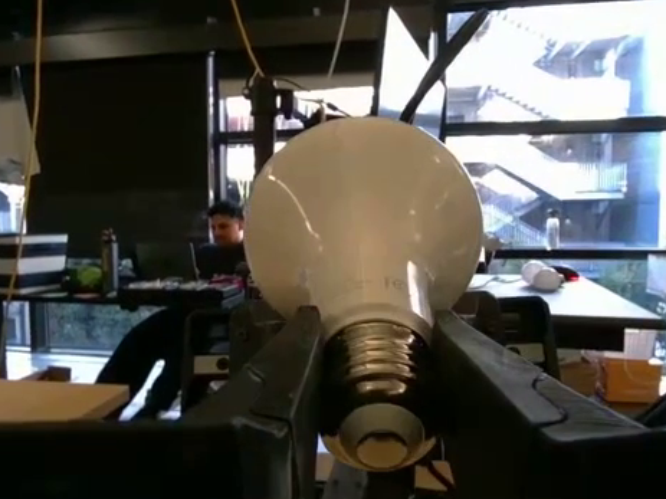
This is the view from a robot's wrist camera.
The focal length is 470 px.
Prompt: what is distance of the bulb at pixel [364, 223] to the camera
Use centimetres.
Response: Somewhere near 12.1 cm.

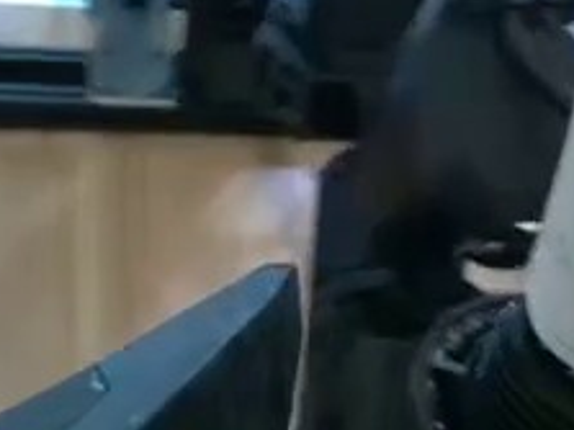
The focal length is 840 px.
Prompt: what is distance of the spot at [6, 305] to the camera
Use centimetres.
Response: Somewhere near 42.2 cm.

